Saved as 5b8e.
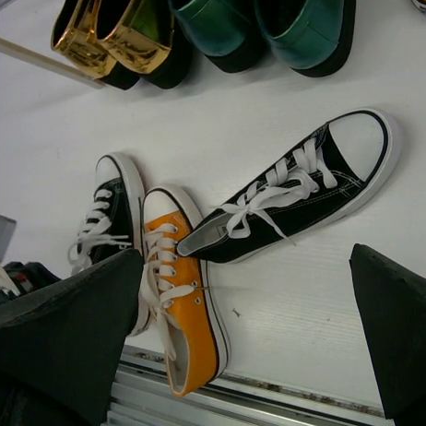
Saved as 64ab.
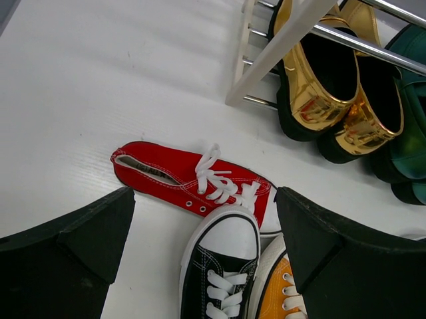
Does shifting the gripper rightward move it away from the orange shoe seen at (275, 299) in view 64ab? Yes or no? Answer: no
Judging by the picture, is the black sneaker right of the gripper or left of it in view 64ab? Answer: right
